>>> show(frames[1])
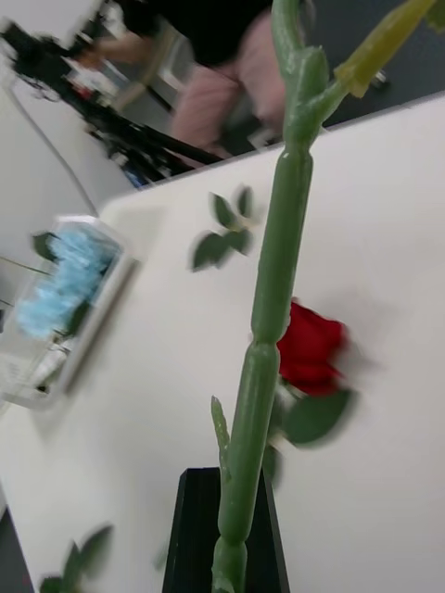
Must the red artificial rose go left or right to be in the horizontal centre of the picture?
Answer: Left
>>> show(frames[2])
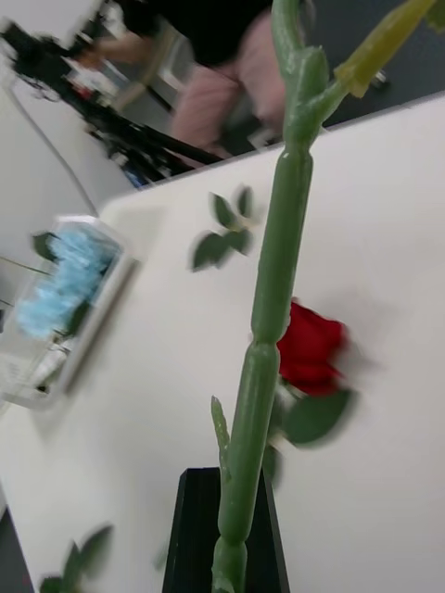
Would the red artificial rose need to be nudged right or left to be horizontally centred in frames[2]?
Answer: Left
